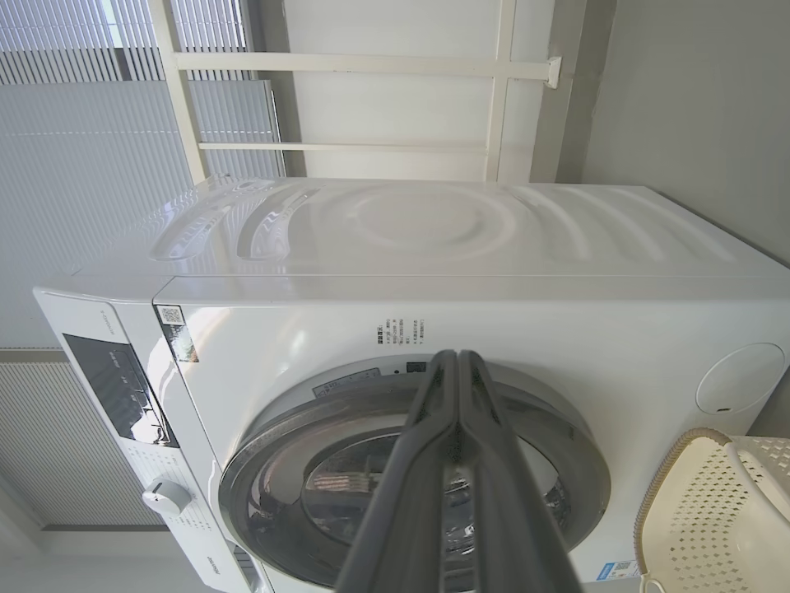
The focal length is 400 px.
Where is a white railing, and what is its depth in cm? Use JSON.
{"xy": [499, 68], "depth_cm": 97.1}
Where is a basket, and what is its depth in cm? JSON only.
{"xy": [759, 483], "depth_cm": 35.6}
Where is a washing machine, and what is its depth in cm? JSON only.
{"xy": [257, 319], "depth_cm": 36.5}
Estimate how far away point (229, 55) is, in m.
0.922
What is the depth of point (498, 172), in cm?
113.0
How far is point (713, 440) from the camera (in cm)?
42.5
